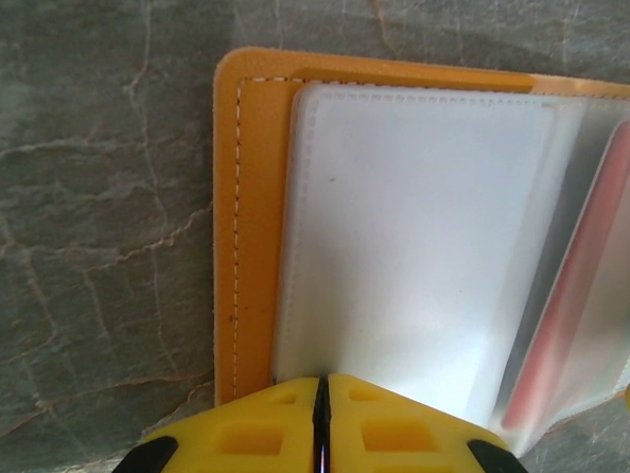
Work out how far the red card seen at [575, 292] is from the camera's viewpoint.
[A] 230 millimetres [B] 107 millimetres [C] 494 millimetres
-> [B] 107 millimetres
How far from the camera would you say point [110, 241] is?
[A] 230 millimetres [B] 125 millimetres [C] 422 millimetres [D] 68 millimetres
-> [D] 68 millimetres
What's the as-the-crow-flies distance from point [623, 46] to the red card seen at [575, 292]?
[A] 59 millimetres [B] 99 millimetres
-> [A] 59 millimetres
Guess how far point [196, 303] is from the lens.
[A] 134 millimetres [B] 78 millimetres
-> [B] 78 millimetres
